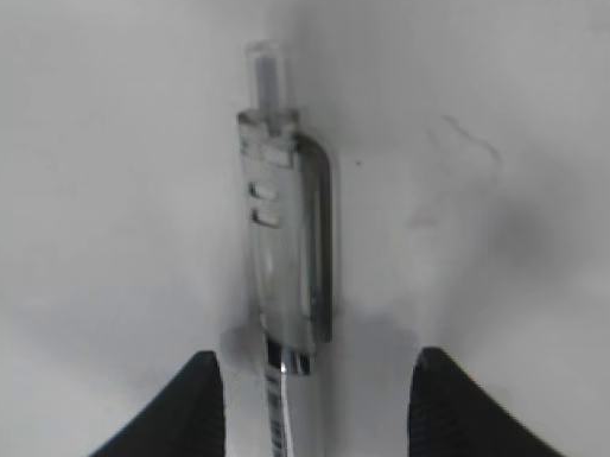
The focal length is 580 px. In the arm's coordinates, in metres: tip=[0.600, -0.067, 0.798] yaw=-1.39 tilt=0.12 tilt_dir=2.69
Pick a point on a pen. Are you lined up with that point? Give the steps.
Pen: at (292, 338)
Going straight down, the gripper lands at: (313, 367)
Offset right in the image: about -0.004 m
Offset up in the image: about 0.010 m
Image right, in the arm's axes = (cos(yaw), sin(yaw)) = (cos(-1.39), sin(-1.39)) = (0.180, -0.984)
Image up, in the arm's axes = (-sin(yaw), cos(yaw)) = (0.984, 0.180)
Move = offset right * image right + offset up * image up = -0.004 * (0.180, -0.984) + 0.010 * (0.984, 0.180) = (0.009, 0.006) m
Goal = tip + move = (0.600, -0.067) + (0.009, 0.006) = (0.609, -0.061) m
Distance to move = sqrt(0.009^2 + 0.006^2) = 0.011 m
Lined up (within 0.02 m)? 0.011 < 0.02, so yes
